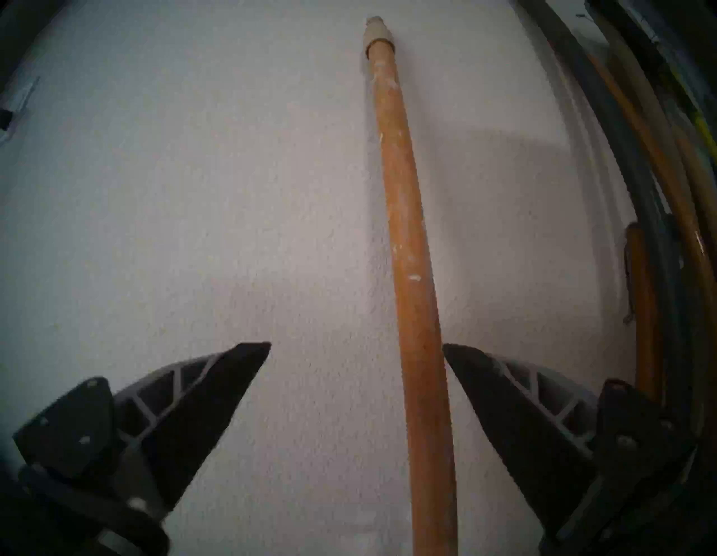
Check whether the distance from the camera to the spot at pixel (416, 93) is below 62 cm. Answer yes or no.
yes
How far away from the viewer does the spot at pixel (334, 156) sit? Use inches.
about 9.5 in
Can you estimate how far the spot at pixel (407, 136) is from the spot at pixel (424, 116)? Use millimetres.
about 94 mm
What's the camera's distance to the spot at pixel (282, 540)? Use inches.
about 7.6 in
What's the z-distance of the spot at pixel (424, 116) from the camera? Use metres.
about 0.258 m
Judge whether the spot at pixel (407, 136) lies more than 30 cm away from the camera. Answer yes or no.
no
